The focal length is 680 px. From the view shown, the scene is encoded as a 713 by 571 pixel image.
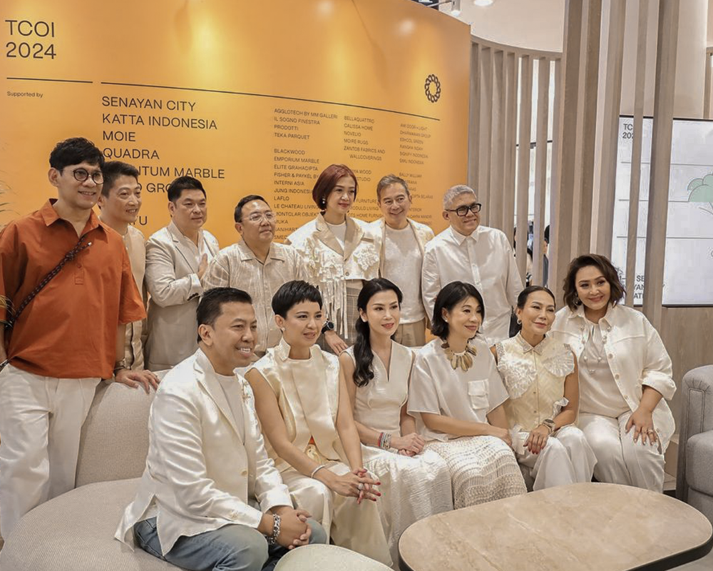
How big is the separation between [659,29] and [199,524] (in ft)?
12.9

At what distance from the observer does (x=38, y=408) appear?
2.66 meters

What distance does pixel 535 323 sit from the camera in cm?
333

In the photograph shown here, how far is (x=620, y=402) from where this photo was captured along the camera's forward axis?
3428 mm

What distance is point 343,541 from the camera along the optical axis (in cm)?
271

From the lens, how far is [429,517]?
2363 millimetres

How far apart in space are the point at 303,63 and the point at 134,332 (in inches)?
91.1

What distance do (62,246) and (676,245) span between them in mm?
3902

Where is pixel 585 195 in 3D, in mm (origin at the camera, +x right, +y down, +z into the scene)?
(1435, -564, 4254)

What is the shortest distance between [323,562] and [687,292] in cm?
368

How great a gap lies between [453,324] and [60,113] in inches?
98.7

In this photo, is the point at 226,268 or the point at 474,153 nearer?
the point at 226,268

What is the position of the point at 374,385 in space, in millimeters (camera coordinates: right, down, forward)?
(85, 467, 3168)

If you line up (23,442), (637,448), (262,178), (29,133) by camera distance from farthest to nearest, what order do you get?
(262,178)
(29,133)
(637,448)
(23,442)

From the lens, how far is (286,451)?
269cm

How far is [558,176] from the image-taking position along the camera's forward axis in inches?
169

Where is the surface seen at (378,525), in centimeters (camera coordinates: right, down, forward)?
(9, 94, 266)

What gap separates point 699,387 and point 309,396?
6.72 feet

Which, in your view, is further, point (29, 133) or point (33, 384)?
point (29, 133)

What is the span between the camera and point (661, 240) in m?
4.25

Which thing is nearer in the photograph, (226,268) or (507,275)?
(226,268)

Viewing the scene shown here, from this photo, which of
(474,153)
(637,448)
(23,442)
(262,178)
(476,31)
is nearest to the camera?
(23,442)

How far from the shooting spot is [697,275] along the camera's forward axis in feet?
15.4
